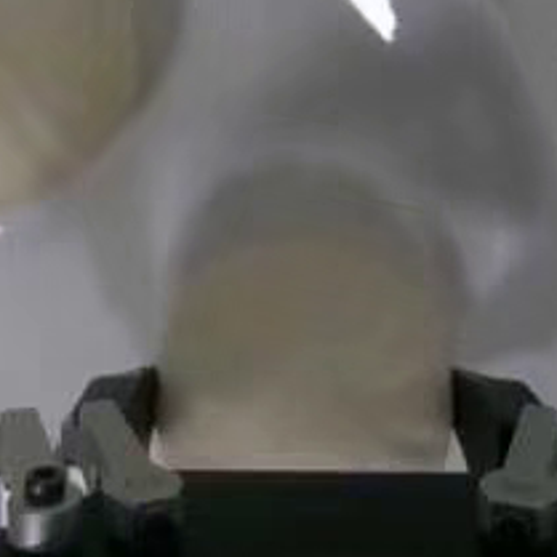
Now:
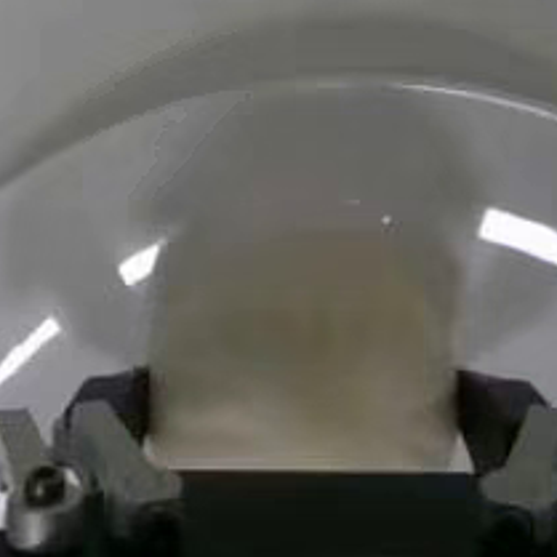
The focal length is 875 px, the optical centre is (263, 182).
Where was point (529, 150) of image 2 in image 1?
out of view
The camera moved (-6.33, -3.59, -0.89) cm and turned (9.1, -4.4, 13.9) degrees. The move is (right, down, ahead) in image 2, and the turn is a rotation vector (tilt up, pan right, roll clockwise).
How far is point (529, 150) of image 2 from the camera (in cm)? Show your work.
In image 1: out of view, so can't triangulate
Depth: about 23.0 cm
